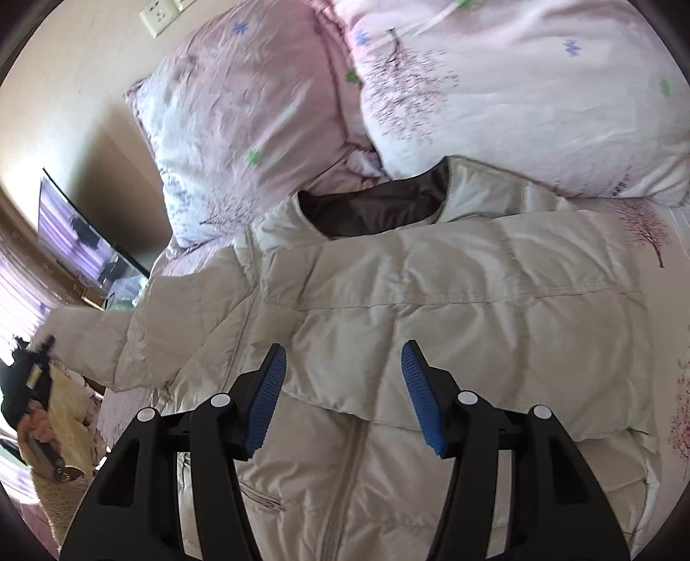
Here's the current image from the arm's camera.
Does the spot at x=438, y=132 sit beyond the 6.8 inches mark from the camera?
yes

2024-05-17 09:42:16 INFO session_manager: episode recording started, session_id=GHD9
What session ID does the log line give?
The session ID in the log line is GHD9.

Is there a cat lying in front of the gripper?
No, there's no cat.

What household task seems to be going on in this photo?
Folding clothing

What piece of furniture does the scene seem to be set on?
A bed

